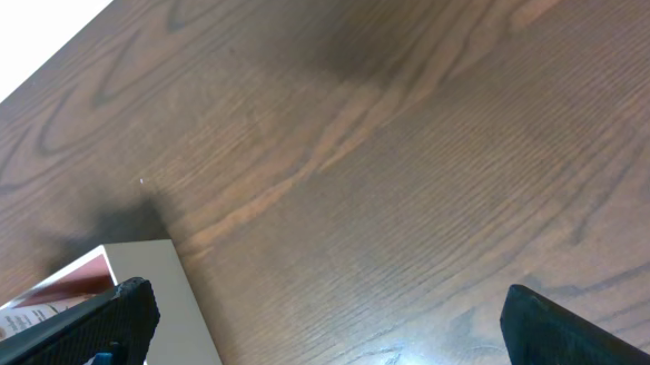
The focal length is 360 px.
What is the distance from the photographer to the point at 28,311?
1.045 feet

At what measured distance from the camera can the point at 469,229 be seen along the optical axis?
0.324m

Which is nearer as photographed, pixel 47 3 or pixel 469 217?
pixel 469 217

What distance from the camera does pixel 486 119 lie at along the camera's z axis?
32.9 centimetres

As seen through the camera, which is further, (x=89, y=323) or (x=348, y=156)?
(x=348, y=156)

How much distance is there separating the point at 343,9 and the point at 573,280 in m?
0.333

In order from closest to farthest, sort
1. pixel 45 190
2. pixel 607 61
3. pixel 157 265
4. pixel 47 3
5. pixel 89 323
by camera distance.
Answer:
pixel 89 323, pixel 607 61, pixel 157 265, pixel 47 3, pixel 45 190

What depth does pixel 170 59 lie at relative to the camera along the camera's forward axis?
429mm

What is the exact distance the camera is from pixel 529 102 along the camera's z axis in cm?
32.1

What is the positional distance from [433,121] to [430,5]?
0.118 m

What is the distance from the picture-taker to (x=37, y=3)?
16.55 inches

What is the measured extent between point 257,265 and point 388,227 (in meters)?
0.140

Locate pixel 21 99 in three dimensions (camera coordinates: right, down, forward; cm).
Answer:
(-41.5, -11.4, 48.7)

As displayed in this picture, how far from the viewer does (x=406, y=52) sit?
0.355 meters

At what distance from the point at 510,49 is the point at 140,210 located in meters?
0.424

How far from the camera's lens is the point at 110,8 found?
1.515 feet

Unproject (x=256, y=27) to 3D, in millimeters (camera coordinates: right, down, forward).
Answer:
(-77, -174, 402)

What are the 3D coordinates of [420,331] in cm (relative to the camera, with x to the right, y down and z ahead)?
(8.6, 13.5, 32.7)

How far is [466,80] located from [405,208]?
5.24 inches

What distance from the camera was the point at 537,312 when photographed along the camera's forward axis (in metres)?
0.078

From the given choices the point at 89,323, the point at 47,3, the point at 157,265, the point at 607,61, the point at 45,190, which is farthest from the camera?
the point at 45,190

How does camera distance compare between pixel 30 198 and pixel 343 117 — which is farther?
pixel 30 198

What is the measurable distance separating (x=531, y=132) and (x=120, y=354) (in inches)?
13.38
